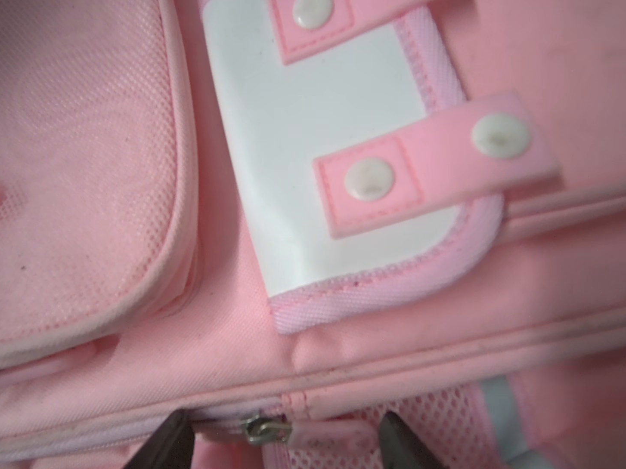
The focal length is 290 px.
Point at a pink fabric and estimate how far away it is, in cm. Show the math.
Location: (444, 173)
Endpoints: (321, 194), (539, 131)
Size in the image = √((539 - 321)² + (194 - 131)²) = 227 px
Real size ≈ 5.8 cm
Distance from the camera = focal length · real size / size in the image = 290 · 5.8 / 227 = 7.4 cm
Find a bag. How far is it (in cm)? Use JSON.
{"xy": [466, 232], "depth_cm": 7.5}
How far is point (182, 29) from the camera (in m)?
0.107
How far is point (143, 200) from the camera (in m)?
0.089
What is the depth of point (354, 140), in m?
0.083
